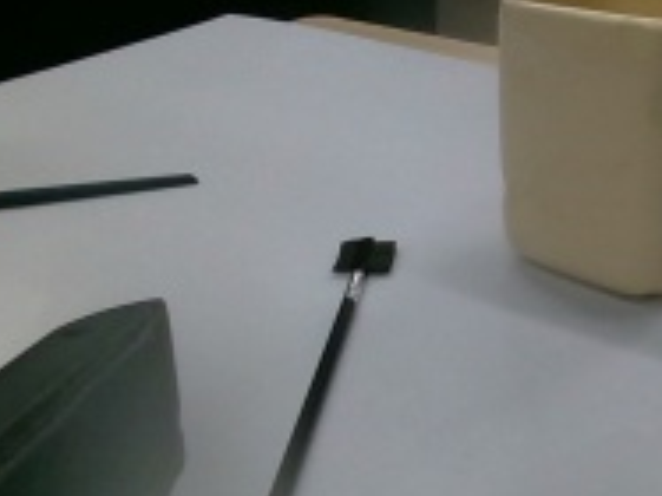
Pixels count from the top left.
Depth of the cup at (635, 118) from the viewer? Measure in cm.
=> 24.3
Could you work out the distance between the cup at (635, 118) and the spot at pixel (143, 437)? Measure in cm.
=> 20.8
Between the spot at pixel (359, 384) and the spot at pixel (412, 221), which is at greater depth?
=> spot at pixel (412, 221)
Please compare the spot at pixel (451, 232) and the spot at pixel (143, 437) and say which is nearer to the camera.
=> spot at pixel (143, 437)
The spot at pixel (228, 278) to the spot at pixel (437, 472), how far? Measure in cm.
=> 14.7
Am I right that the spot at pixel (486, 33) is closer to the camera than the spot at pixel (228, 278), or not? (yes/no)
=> No
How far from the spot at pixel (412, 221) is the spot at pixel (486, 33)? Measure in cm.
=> 153.2
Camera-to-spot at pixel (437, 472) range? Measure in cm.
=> 22.8
